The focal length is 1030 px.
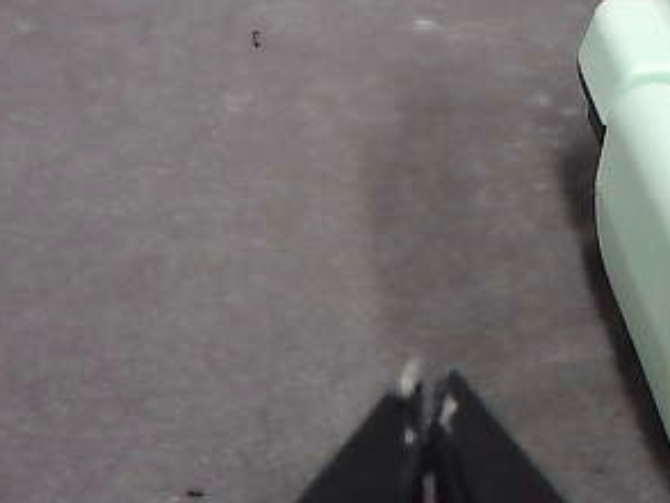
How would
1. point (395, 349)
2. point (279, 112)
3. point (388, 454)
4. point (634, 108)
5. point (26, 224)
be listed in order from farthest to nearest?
point (279, 112) > point (26, 224) > point (395, 349) > point (634, 108) > point (388, 454)

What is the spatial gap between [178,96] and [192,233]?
0.09m

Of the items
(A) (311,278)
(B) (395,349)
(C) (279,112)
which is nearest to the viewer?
(B) (395,349)

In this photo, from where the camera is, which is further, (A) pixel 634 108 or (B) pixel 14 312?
(B) pixel 14 312

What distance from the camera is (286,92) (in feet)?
1.35

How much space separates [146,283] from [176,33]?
17.2 centimetres

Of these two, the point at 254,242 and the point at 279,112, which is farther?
the point at 279,112

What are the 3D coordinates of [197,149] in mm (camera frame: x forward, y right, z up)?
(381, -50, 38)

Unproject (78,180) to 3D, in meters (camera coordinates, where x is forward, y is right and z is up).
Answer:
(0.367, -0.088, 0.025)

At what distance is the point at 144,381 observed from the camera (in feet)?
0.95

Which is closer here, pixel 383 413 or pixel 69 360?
pixel 383 413

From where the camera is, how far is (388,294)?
314mm

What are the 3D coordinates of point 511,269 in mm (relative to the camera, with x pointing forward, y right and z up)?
(321, 55, -6)

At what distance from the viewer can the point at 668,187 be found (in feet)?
0.77

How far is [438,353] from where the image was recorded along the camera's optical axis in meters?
0.29

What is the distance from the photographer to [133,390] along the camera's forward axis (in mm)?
288

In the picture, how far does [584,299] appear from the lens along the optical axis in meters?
0.31

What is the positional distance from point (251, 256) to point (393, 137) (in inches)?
3.28

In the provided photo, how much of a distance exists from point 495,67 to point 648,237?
19.6cm

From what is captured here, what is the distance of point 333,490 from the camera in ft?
0.31

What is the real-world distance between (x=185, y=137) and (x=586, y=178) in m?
0.15

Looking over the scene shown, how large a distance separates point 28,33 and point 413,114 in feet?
0.59

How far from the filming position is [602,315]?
303 mm
